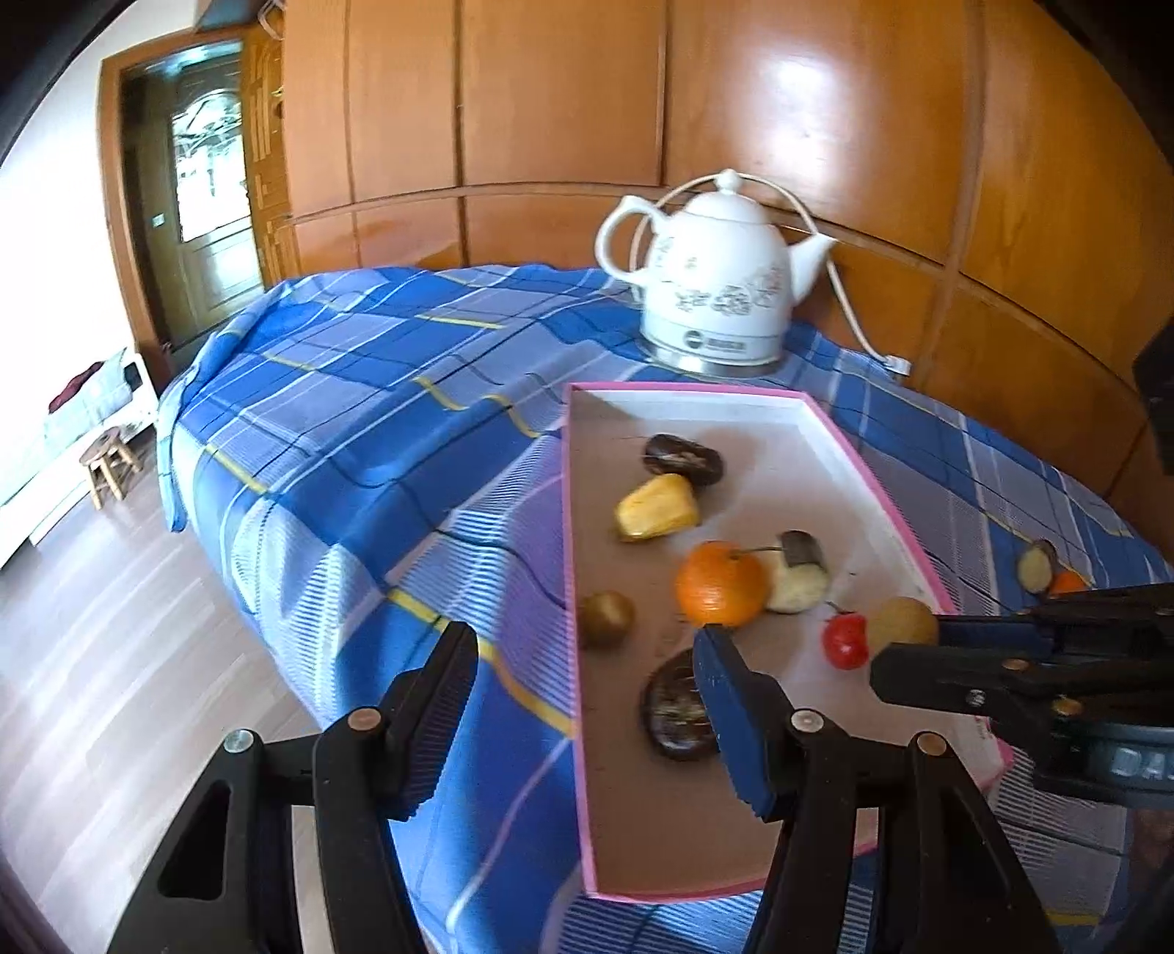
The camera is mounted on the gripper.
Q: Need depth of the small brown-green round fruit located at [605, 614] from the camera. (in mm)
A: 178
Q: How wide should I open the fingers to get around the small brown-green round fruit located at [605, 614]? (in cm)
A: 2.3
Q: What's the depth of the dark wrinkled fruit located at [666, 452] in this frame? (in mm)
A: 243
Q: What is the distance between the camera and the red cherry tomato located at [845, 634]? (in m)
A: 0.169
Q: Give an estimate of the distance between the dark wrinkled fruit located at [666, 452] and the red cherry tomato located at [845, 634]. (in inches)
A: 5.2
